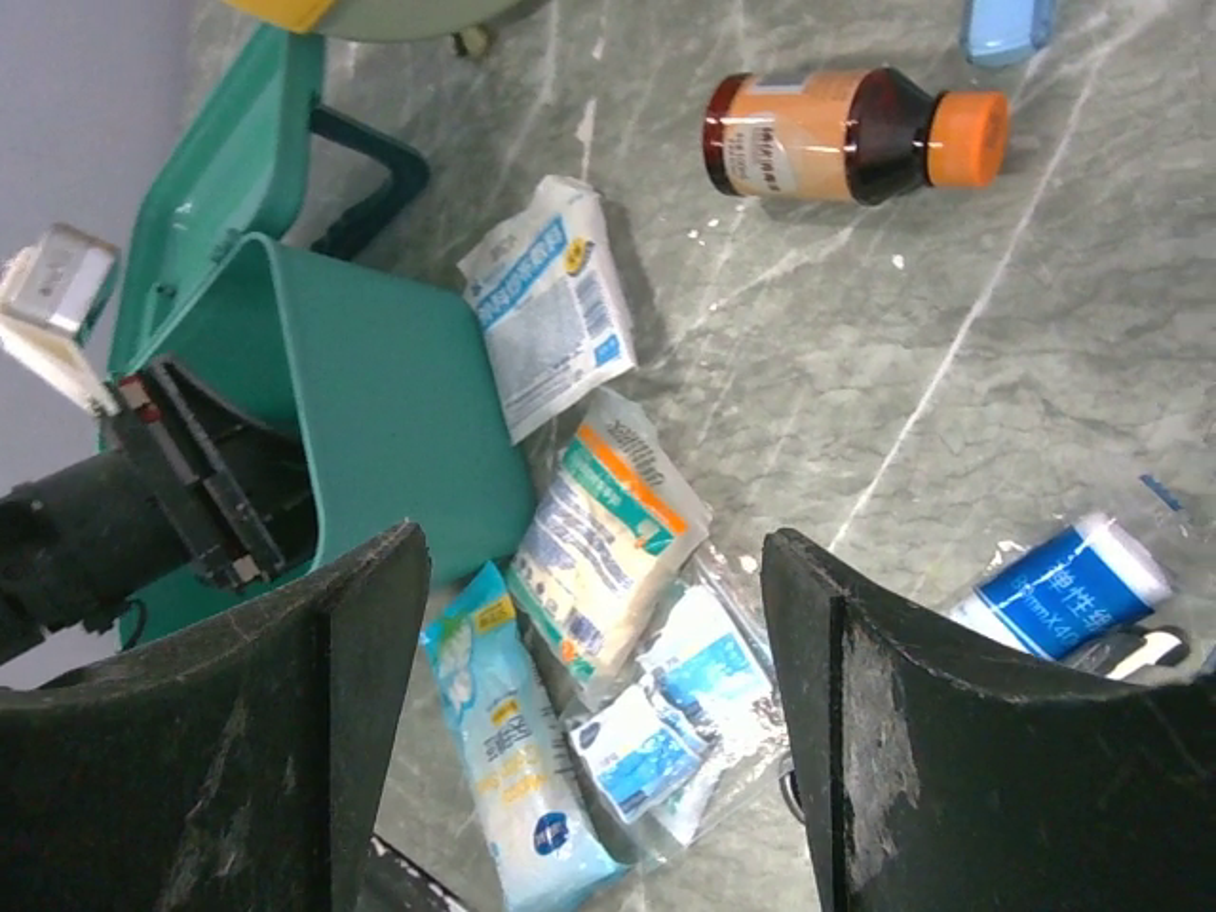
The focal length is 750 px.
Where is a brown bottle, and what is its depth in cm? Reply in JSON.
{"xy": [867, 137], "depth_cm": 24.2}
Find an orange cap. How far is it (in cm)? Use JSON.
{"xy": [969, 132], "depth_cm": 22.8}
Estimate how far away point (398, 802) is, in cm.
44.7
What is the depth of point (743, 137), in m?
0.268
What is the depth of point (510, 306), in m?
0.373
